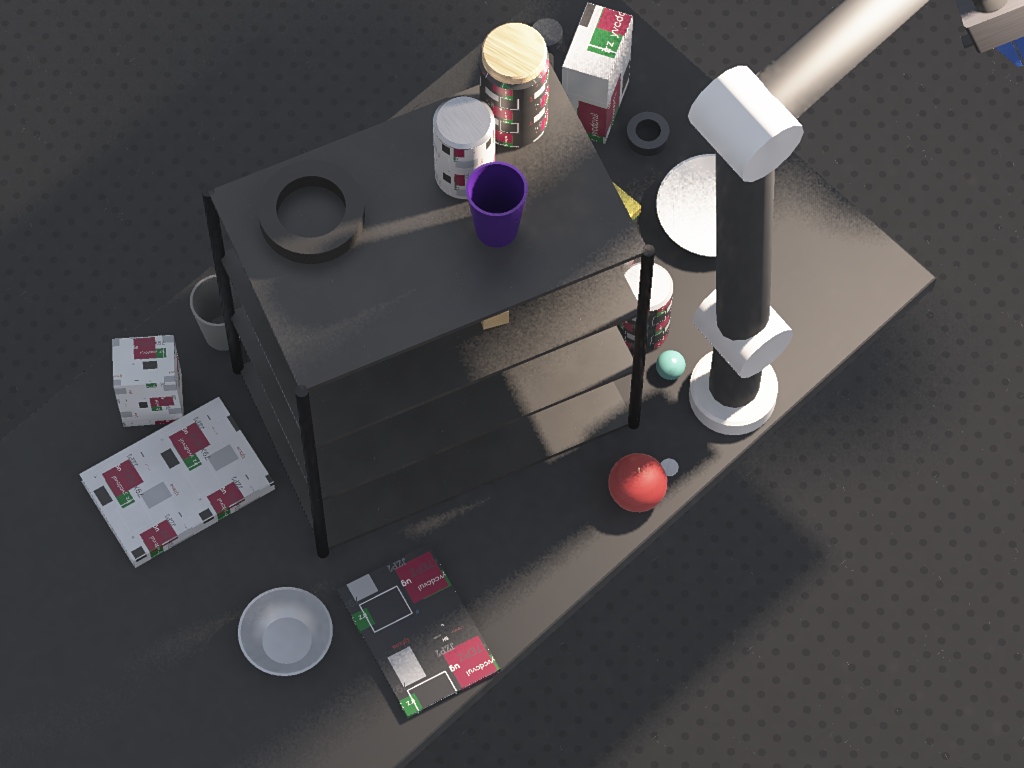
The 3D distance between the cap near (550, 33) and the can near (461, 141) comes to 2.4 ft.
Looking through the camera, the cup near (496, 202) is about 12.0 ft away.
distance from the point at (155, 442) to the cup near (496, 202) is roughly 2.0 ft
